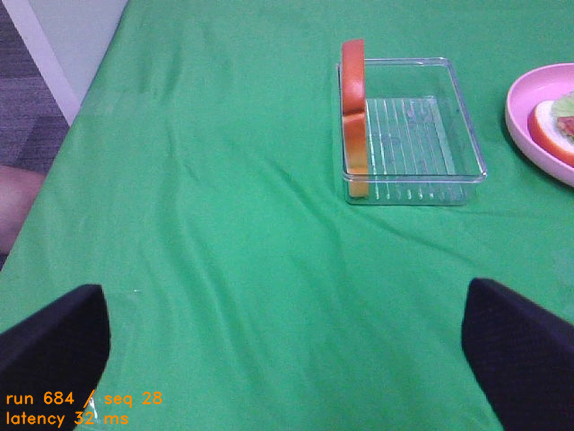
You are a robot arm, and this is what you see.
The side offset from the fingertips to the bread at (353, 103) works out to 6.3cm right.
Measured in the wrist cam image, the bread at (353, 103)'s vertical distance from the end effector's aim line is 1.1cm up.
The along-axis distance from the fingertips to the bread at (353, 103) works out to 28.4cm.
